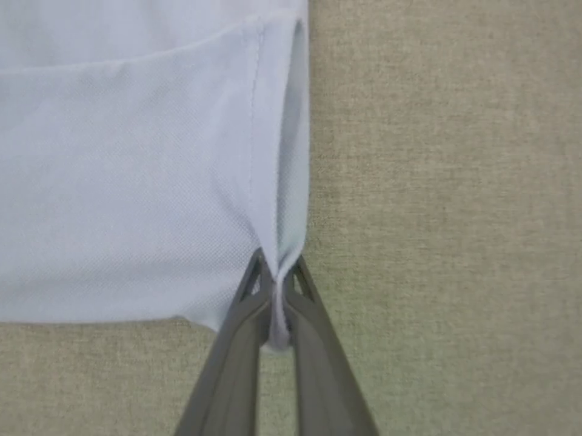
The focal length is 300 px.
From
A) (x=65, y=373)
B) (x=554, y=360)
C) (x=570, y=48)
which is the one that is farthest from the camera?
(x=570, y=48)

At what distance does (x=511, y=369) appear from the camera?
0.13 metres

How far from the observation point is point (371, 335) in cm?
12.2

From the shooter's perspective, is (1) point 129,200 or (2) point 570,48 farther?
(2) point 570,48

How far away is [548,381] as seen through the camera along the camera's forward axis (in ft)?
0.42

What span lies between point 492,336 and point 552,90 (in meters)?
0.12

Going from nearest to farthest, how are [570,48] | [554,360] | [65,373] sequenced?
[65,373], [554,360], [570,48]

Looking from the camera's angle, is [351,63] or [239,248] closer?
[239,248]

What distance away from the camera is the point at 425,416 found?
12.1 cm

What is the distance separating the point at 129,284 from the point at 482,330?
149mm

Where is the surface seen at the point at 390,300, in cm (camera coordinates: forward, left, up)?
(12.4, -4.1, -3.5)

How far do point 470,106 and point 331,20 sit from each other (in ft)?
0.24

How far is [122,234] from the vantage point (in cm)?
11.4

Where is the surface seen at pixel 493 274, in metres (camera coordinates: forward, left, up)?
(0.130, -0.088, -0.025)

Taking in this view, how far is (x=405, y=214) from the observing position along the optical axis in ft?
0.42

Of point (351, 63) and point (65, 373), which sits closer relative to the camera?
point (65, 373)

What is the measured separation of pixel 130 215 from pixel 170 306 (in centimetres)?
4.0

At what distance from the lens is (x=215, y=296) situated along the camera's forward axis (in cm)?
11.4

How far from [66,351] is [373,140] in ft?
0.50

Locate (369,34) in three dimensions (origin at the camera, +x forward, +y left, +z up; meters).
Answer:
(0.140, -0.035, 0.082)

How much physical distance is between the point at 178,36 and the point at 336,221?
103 millimetres

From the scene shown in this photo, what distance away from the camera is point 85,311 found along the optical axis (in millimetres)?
113

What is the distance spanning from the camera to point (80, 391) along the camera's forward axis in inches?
4.27
